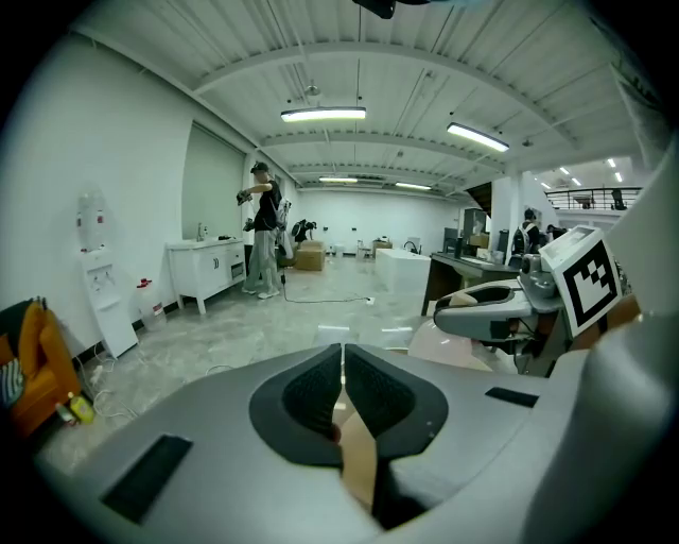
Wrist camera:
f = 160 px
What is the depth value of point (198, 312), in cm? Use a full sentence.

Seen from the camera, point (198, 312) lies at a depth of 151cm.

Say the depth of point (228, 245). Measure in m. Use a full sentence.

Point (228, 245) appears at a camera distance of 1.94m.

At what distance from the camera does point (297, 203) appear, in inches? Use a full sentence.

The estimated depth of point (297, 203) from the camera is 212in.

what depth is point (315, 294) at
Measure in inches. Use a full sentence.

From the lens, point (315, 294) is about 94in away.

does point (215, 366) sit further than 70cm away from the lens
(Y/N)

Y

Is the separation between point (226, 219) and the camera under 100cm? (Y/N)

N

